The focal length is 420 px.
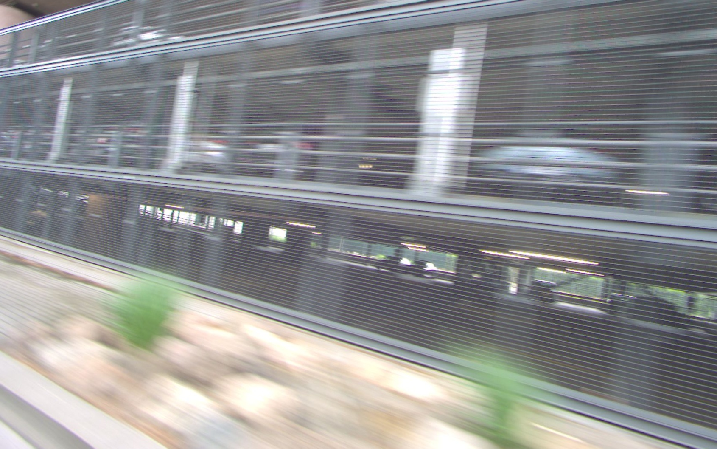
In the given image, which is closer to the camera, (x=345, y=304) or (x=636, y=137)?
(x=636, y=137)

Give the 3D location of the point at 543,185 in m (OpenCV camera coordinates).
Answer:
(2.14, -0.43, 4.88)

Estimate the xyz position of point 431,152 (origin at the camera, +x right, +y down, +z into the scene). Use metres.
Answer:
(0.95, -0.91, 5.47)

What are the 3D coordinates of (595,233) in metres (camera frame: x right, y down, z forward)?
(2.45, 0.09, 4.34)

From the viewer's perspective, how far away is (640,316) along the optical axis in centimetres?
495

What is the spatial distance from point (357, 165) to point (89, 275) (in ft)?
18.9

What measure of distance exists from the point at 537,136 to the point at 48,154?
1137 cm

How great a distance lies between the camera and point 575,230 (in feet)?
14.6

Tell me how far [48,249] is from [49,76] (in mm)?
4624

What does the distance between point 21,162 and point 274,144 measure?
26.3 ft

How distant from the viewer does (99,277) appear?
7.82 metres

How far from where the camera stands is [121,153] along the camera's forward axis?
28.9 feet

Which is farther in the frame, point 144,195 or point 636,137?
point 144,195

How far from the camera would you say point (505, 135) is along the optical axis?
5.15 m

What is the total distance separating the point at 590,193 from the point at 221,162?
5.93 meters

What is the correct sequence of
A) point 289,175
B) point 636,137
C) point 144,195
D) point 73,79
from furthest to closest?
1. point 73,79
2. point 144,195
3. point 289,175
4. point 636,137

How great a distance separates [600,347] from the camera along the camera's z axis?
1196cm

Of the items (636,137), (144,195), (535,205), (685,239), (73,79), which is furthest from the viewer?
(73,79)

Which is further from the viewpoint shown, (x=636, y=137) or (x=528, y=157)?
(x=528, y=157)

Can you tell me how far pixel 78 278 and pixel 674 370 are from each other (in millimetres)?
13357

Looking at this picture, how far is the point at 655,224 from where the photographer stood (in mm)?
4131

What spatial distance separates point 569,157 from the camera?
4.56 m

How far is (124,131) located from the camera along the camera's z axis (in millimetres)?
8783
